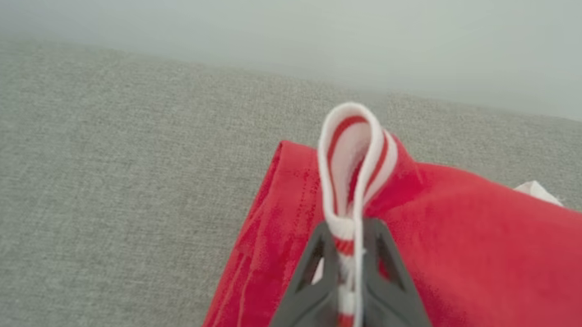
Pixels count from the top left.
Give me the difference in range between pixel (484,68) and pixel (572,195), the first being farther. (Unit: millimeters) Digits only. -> 116
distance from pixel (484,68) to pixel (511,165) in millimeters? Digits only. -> 137
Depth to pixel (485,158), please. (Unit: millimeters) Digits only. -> 233
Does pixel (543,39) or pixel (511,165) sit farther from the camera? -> pixel (543,39)
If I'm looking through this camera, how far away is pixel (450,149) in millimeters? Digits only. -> 236
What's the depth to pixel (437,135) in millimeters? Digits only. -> 245
